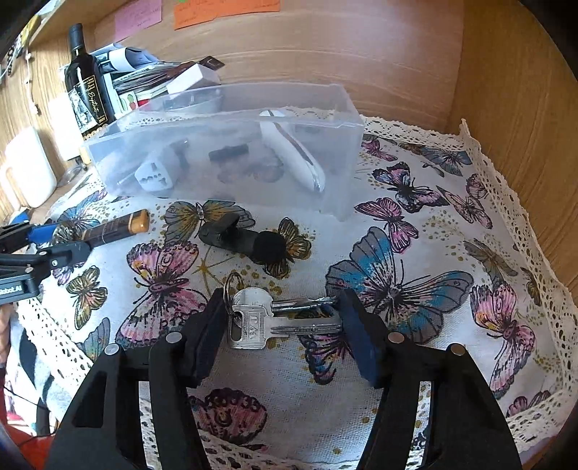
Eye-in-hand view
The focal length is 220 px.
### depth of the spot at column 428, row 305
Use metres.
0.10 m.

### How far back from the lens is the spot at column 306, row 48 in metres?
0.27 m.

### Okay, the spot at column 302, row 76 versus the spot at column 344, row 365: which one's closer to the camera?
The spot at column 344, row 365.

